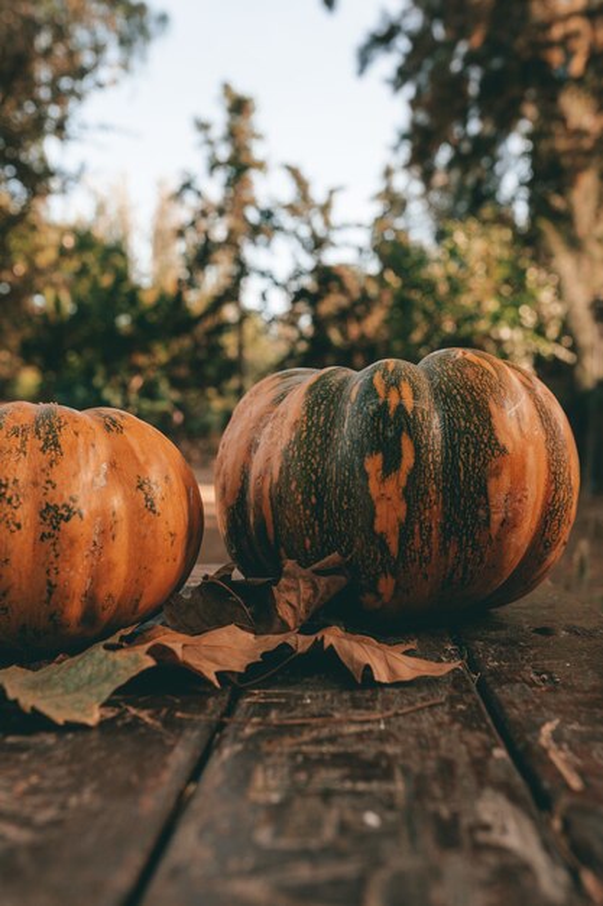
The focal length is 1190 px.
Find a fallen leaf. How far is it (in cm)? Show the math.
Location: (256, 598)
Endpoints: (165, 615), (347, 581)
Size in the image = √((347 - 165)² + (615 - 581)²) = 185 px
Real size ≈ 11.7 cm
Depth = focal length · real size / size in the image = 1190 · 11.7 / 185 = 75.3 cm
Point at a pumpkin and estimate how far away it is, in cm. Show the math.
Location: (404, 479)
Endpoints: (216, 471), (577, 488)
Size in the image = √((577 - 216)² + (488 - 471)²) = 361 px
Real size ≈ 24.6 cm
Depth = focal length · real size / size in the image = 1190 · 24.6 / 361 = 81.1 cm
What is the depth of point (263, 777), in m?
0.566
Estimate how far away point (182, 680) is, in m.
0.679
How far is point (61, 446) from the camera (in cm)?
73.9
